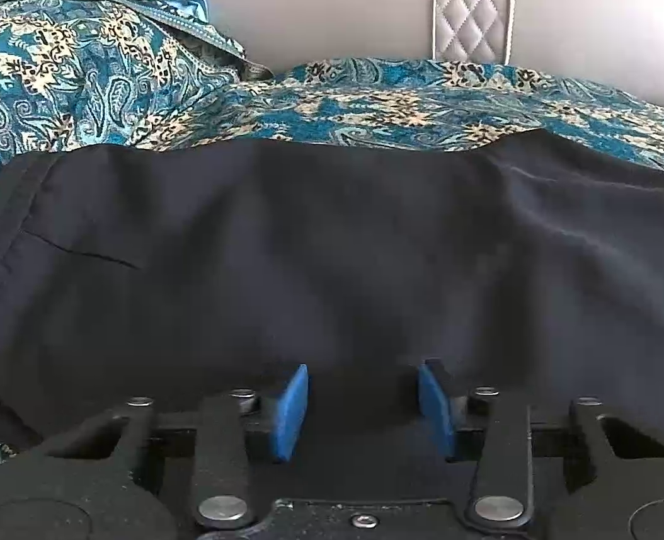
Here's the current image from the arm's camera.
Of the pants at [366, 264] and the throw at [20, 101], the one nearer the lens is the pants.
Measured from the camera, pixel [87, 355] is 0.187 meters away.
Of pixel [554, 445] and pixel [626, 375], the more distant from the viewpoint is pixel [626, 375].
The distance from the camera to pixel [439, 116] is 0.350 meters.
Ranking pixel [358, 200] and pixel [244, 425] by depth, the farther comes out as pixel [358, 200].
